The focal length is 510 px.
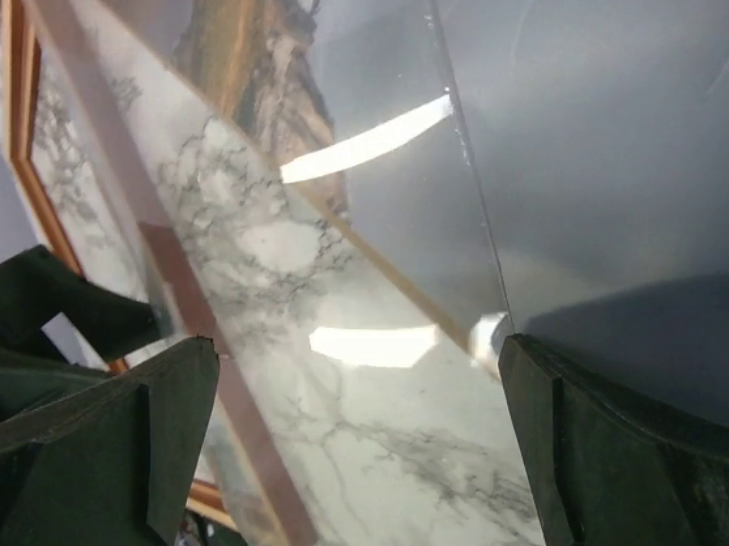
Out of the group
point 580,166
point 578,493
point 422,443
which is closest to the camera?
point 578,493

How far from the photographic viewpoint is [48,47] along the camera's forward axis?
15.19 inches

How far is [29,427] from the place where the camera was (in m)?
0.08

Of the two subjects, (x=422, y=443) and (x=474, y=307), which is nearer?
(x=474, y=307)

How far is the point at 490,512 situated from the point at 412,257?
105mm

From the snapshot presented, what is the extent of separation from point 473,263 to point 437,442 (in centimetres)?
8.6

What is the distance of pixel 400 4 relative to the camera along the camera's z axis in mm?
142

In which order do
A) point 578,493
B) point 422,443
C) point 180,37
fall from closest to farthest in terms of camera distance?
point 578,493 < point 422,443 < point 180,37

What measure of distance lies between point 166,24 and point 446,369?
0.20 meters

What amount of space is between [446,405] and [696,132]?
12.6cm

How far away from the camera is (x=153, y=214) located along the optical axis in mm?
352

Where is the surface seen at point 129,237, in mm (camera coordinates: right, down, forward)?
(-182, -28, 402)

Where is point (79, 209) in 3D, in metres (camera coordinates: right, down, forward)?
(-0.278, -0.062, 0.505)

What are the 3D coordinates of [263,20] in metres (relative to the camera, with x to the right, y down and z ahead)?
(-0.037, -0.093, 0.189)

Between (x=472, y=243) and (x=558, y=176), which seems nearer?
(x=558, y=176)

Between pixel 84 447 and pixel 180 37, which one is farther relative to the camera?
pixel 180 37

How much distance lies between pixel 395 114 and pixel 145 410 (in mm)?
110

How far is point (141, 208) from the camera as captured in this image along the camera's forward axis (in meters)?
0.36

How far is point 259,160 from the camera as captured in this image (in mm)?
229

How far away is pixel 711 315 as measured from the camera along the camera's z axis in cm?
11.1

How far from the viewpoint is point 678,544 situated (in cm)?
6.3

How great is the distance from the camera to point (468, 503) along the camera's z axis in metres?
0.20

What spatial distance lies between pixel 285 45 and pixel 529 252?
0.376 feet
